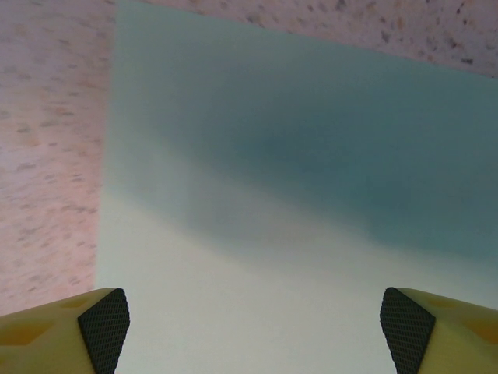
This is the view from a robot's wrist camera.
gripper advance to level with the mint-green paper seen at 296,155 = 0.036 meters
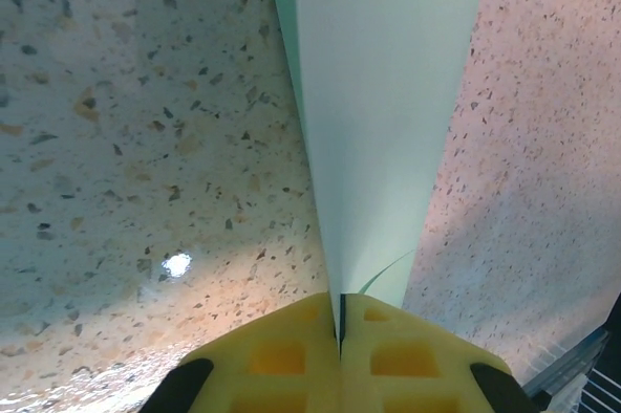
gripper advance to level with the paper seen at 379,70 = 0.048 meters
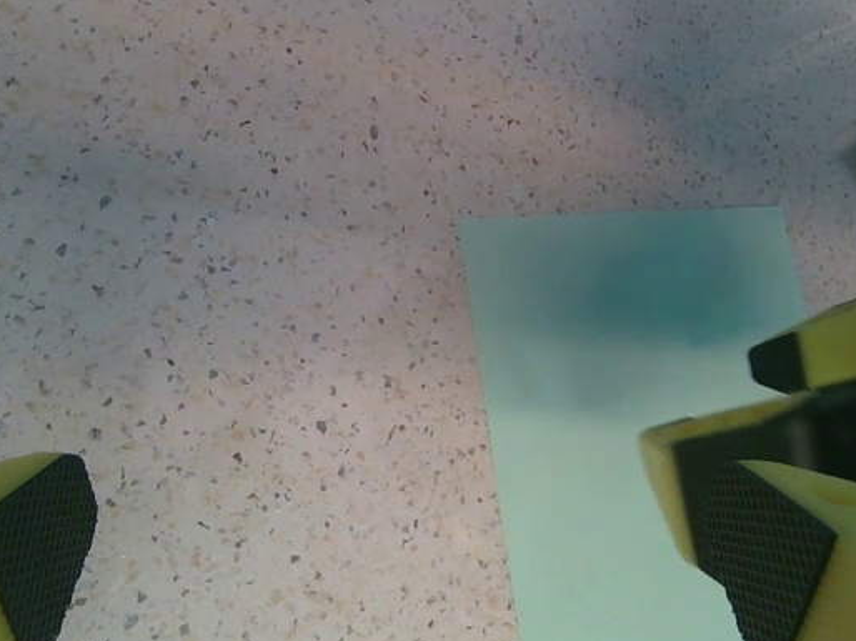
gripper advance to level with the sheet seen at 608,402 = 0.137 meters
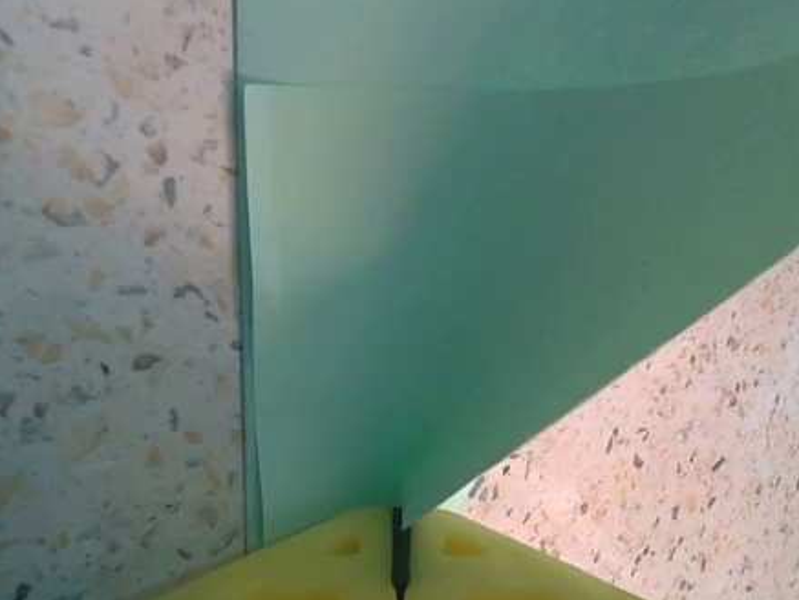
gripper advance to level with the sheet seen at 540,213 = 0.034 meters
